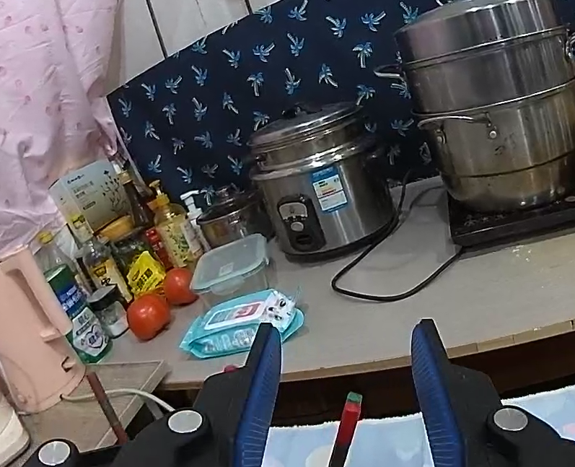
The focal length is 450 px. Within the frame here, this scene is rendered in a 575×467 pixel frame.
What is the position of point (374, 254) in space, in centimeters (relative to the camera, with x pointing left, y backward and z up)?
(-15.5, -78.5, -3.7)

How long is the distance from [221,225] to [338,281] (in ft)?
1.322

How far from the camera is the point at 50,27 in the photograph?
92.1 centimetres

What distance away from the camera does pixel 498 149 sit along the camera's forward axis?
57.8cm

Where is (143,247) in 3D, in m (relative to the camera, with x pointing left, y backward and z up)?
(0.338, -1.007, -0.034)

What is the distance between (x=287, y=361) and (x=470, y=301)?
254 mm

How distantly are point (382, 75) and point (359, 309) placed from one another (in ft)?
1.846

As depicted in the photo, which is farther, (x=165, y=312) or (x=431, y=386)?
(x=165, y=312)

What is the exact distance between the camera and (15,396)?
601mm

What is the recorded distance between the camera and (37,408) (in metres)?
0.615

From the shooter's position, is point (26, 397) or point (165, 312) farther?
point (165, 312)

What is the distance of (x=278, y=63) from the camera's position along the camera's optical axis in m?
0.998

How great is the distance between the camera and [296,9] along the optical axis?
92.8cm

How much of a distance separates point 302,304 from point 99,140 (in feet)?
2.699

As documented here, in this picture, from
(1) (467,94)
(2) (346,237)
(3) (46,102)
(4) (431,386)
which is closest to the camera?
(4) (431,386)

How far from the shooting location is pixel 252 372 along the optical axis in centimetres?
9.8

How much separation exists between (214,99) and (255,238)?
0.413 metres

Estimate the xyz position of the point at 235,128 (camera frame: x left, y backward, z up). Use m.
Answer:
(0.136, -1.117, 0.265)

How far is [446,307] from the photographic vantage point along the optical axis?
0.553 metres

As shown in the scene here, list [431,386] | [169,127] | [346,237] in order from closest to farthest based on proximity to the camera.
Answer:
[431,386]
[346,237]
[169,127]

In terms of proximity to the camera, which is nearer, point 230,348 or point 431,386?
point 431,386

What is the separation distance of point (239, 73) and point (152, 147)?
1.144 ft

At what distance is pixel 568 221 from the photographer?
0.594m
